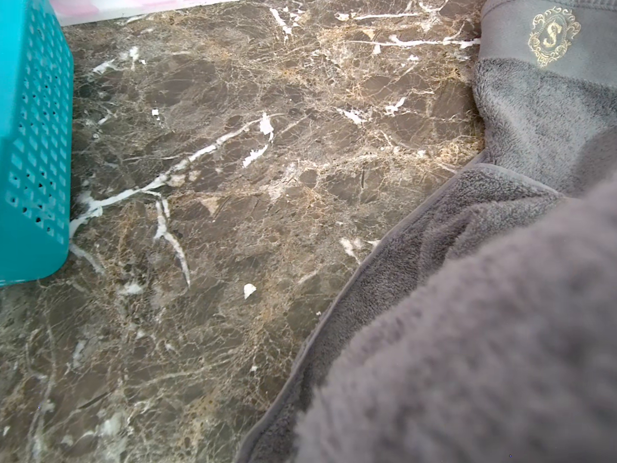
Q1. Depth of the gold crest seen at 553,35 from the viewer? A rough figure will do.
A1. 26 cm

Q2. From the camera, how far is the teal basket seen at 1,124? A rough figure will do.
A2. 14 cm

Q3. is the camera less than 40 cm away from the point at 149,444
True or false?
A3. True

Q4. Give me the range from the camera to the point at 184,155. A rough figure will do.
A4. 26 cm

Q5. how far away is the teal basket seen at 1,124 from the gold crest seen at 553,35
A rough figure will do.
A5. 43 cm

